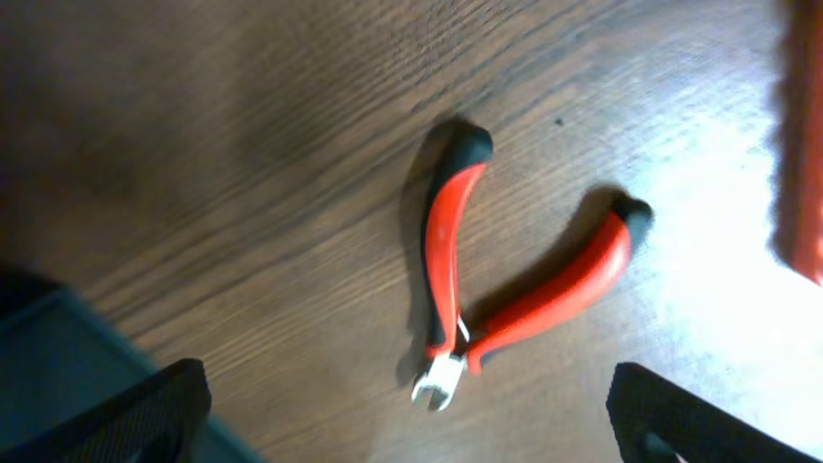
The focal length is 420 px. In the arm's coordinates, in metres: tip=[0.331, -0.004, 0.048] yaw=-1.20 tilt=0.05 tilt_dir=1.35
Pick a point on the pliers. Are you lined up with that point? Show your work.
Pliers: pixel (558, 301)
Spot straight below the gripper: (415, 261)
Error right in the image ≈ 0.050 m
Error up in the image ≈ -0.011 m
Image right, in the arm's axes = (cos(yaw), sin(yaw)) = (cos(-1.20), sin(-1.20)) = (0.362, -0.932)
Image up, in the arm's axes = (-sin(yaw), cos(yaw)) = (0.932, 0.362)
Move = error right × image right + error up × image up = 0.050 × (0.362, -0.932) + (-0.011) × (0.932, 0.362) = (0.008, -0.051) m
Target = tip + move = (0.331, -0.004) + (0.008, -0.051) = (0.339, -0.055) m
Length of the move = √(0.008² + (-0.051)²) = 0.052 m
Lined up (within 0.02 m)? 0.052 ≥ 0.02, so no
